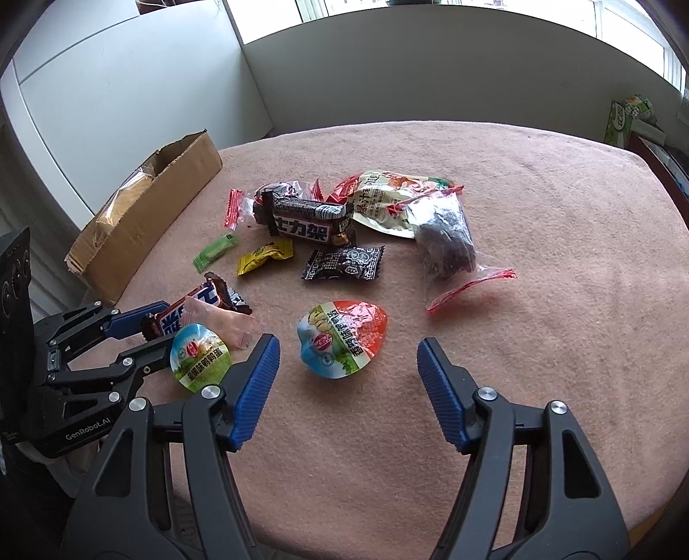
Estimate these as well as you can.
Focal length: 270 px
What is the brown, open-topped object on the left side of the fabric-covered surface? It is a cardboard box.
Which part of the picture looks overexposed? The windows along the top look washed out with bright light.
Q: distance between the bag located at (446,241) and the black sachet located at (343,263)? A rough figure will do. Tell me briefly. Looks like 64 millimetres.
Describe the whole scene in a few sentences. A collection of wrapped snacks and sweets lies on a surface covered with pinkish-brown fabric, with a brown cardboard box to the left. Black robot grippers with blue finger pads reach in from the bottom and the left. Pale panels and bright windows are visible in the background.
